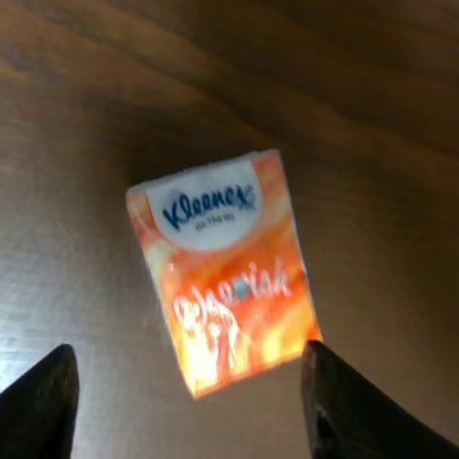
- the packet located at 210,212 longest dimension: 2.8 inches.
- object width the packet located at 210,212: 2.0 inches.
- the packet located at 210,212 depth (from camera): 5.2 inches.
